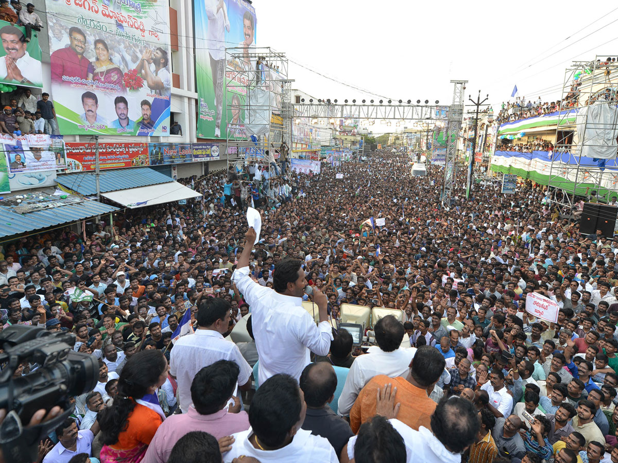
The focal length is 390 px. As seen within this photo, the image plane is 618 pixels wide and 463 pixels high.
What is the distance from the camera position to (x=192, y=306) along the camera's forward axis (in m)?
5.68

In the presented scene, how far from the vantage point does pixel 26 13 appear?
35.9 ft

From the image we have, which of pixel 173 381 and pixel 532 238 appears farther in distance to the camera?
pixel 532 238

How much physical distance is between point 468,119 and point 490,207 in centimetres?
3876

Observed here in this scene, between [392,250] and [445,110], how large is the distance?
1613cm

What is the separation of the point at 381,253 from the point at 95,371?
890 cm

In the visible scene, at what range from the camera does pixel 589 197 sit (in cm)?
1527

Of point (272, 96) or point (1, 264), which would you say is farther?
point (272, 96)

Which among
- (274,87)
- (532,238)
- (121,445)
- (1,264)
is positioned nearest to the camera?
(121,445)

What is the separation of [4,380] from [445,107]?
80.9ft

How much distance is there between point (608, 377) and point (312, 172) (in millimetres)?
25019

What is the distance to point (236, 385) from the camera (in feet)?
8.38

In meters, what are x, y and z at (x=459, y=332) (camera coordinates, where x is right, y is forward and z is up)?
(2.08, 5.40, -1.40)

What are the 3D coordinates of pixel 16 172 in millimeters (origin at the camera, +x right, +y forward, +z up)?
(-7733, 10312, 1574)

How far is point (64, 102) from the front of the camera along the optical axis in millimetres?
13234

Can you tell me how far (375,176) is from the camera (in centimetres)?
3400

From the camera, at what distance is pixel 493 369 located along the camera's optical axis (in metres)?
4.11

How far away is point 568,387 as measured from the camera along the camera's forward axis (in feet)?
13.4

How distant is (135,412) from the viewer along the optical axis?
2.17 m

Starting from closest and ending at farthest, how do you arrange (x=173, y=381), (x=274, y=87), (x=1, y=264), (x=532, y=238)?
(x=173, y=381) → (x=1, y=264) → (x=532, y=238) → (x=274, y=87)

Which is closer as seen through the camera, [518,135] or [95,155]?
[95,155]

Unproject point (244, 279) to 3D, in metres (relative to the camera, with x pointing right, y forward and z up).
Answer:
(-0.46, 2.77, -0.34)

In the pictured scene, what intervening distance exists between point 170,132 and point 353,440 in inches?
847
